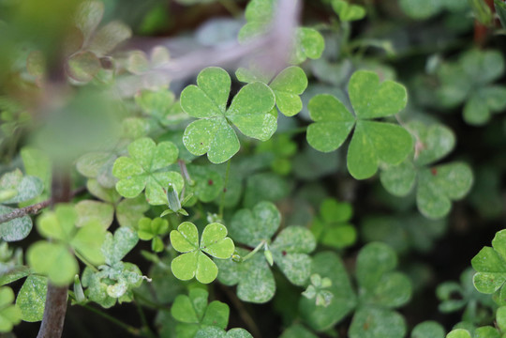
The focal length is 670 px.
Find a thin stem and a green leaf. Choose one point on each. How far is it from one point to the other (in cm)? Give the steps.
Thin stem: at (224, 190), depth ≈ 15.6 cm
Green leaf: at (219, 116), depth ≈ 15.2 cm
Offset across the image ≈ 1.7 cm
Depth offset = 15.6 - 15.2 = 0.4 cm
Straight-line distance = √(offset across the image² + depth offset²) = √(1.7² + 0.4²) = 1.7 cm
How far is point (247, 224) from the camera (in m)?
0.161
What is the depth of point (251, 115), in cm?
15.1
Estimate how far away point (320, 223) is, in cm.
18.9
